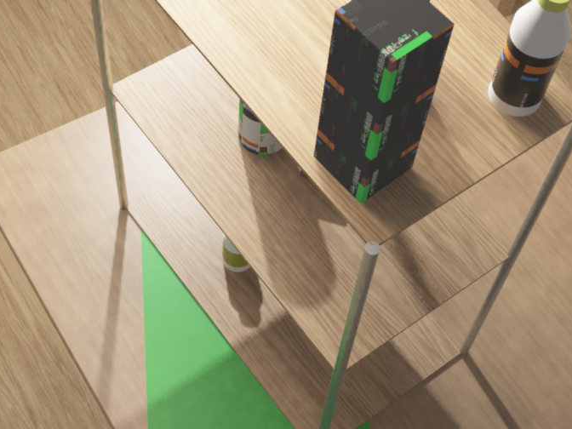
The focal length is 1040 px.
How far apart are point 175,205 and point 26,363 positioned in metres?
1.005

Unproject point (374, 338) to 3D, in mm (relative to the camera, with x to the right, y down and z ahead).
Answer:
(106, 149, 1258)

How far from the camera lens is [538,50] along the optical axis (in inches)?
38.37

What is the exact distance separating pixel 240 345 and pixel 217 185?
0.320m

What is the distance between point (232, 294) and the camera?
5.303 feet

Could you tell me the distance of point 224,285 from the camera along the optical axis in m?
1.624

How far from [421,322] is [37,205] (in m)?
0.638

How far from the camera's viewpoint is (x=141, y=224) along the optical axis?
1.672m

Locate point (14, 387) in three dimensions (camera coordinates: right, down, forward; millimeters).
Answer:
(-639, 408, 2484)

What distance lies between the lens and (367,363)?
1.571 metres

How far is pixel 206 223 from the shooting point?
66.13 inches

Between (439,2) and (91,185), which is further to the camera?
(91,185)

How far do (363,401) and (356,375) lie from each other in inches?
1.63

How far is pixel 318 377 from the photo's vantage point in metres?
1.554

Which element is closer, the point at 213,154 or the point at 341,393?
the point at 213,154

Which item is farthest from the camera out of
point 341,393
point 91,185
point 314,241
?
point 91,185

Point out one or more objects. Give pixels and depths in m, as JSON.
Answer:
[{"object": "box", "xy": [379, 89], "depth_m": 0.854}]

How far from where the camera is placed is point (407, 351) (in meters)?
1.585
